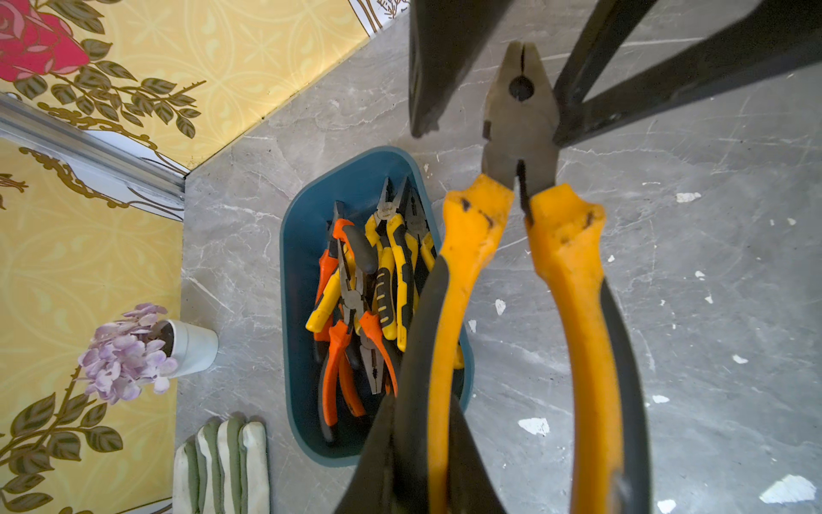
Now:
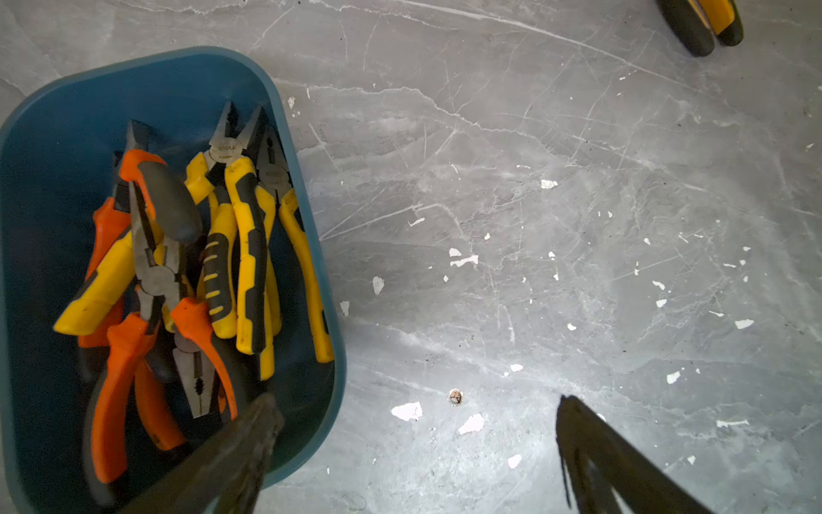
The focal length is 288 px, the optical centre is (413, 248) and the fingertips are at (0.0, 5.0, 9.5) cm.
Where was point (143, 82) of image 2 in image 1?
[342, 177]
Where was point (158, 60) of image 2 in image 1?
[348, 163]
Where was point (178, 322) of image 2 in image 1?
[363, 327]
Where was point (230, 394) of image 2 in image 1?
[394, 379]
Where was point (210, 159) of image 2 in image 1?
[377, 218]
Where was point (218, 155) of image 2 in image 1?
[382, 215]
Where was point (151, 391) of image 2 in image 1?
[347, 374]
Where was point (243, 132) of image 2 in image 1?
[396, 196]
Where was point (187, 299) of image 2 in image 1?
[367, 311]
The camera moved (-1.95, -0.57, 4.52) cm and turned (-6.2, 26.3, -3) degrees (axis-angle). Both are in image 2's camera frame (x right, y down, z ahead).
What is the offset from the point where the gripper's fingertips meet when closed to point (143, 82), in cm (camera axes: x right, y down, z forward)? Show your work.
Match in image 1: (342, 177)
Lens distortion: small, but non-square pixels can throw off triangulation
Estimated depth: about 18.9 cm
Right of the camera: about -17.8 cm
Down from the camera: about -10.3 cm
From the fingertips = (right, down, depth) - fingertips = (-17.8, -10.3, 18.9) - (0.0, 5.0, 9.5) = (-17.8, -15.3, 9.4) cm
Between the fingers? no
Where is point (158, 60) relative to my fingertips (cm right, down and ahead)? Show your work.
Match in image 1: (348, 163)
Lens distortion: small
With the camera's turn undone = (348, 163) rotated by (6.2, -26.3, 3) degrees = (179, 91)
Disparity in y = 91 - 60 = 31 px
Pixels from centre = 91 - 248 = -157 px
Depth = (focal length * move down - pixels from centre * move ahead) / disparity = (288 * (-0.57) - (-157) * 4.52) / 31 = (-164.16 - (-709.64)) / 31 = 545.48 / 31 = 17.6 cm
Right of the camera: about -15.7 cm
Down from the camera: about -10.8 cm
From the fingertips = (right, down, depth) - fingertips = (-15.7, -10.8, 17.6) - (0.0, 5.0, 9.5) = (-15.7, -15.8, 8.1) cm
Between the fingers? no
